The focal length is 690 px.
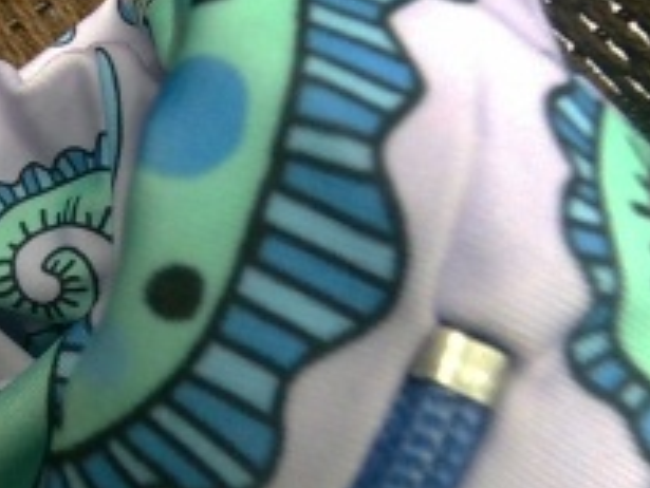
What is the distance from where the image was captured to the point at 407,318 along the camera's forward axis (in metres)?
0.061

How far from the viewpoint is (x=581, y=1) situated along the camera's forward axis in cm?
24.3

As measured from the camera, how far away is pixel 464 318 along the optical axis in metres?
0.062

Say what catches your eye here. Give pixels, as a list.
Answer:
- pouch (277, 236)
- blue zipper (394, 473)

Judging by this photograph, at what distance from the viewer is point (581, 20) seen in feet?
0.810

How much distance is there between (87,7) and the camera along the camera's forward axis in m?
0.221
